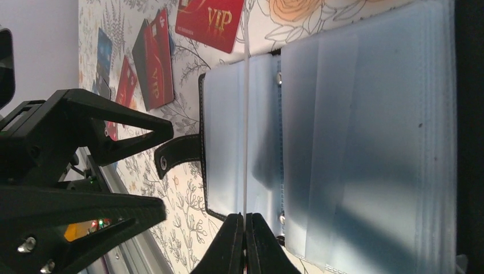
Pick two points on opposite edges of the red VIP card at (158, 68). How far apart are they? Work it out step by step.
Actual size ≈ 8.7 cm
Endpoints: (155, 17), (161, 105)
Size in the image = sqrt((161 - 155)^2 + (105 - 17)^2) = 88 px
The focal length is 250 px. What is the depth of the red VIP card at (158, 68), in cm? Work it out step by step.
Depth = focal length * actual size / size in the image = 250 * 8.7 / 88 = 24.7 cm
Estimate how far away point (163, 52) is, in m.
0.230
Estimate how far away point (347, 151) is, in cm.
9.2
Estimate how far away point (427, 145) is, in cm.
7.6
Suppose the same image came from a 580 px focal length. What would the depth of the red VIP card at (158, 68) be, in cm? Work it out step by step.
Depth = focal length * actual size / size in the image = 580 * 8.7 / 88 = 57.3 cm
